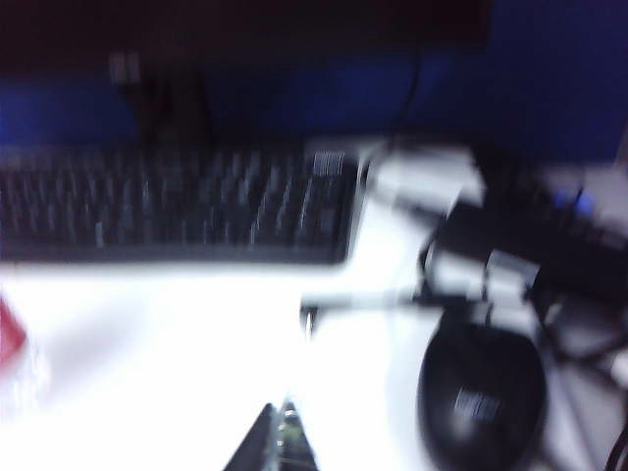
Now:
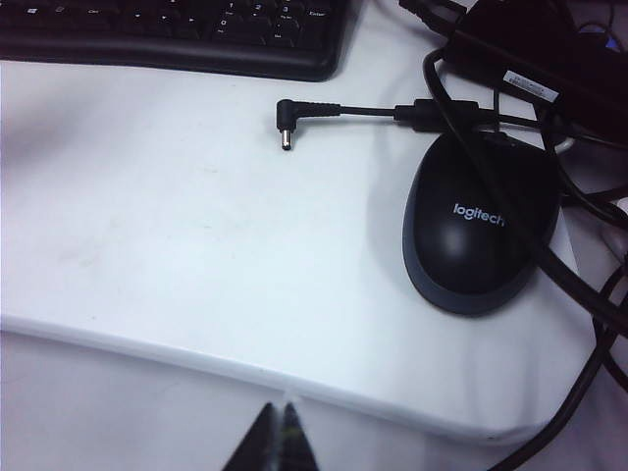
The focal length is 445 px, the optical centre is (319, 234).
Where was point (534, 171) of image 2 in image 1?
[522, 356]
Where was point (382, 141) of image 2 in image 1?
[392, 320]
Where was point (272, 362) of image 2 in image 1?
out of view
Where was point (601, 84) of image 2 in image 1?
[575, 259]
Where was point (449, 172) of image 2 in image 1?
[450, 361]
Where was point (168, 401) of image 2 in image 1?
out of view
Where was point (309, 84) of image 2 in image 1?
[326, 271]
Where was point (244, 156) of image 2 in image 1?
[274, 343]
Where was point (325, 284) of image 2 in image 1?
[352, 470]
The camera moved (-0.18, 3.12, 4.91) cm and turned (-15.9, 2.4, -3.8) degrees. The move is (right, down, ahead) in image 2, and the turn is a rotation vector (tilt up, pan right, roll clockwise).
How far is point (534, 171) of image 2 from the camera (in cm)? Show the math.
Same point in image 1: (522, 356)
Lens distortion: small
With the camera's turn undone = (522, 356) rotated by (15.9, -2.4, 3.8) degrees = (488, 240)
Parallax in y = 240 − 171 = 69 px
Pixels from centre = 240 − 234 = 6 px
Depth = (focal length × move down − pixels from centre × move ahead) / parallax = (445 × 3.12 − 6 × 4.91) / 69 = (1388.4 − 29.46) / 69 = 1358.94 / 69 = 19.7 cm
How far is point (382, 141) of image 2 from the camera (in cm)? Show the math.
Same point in image 1: (392, 320)
Lens distortion: small
With the camera's turn undone = (392, 320) rotated by (15.9, -2.4, 3.8) degrees = (370, 199)
Parallax in y = 199 − 141 = 58 px
Pixels from centre = 199 − 234 = -35 px
Depth = (focal length × move down − pixels from centre × move ahead) / parallax = (445 × 3.12 − (-35) × 4.91) / 58 = (1388.4 − (-171.85)) / 58 = 1560.25 / 58 = 26.9 cm
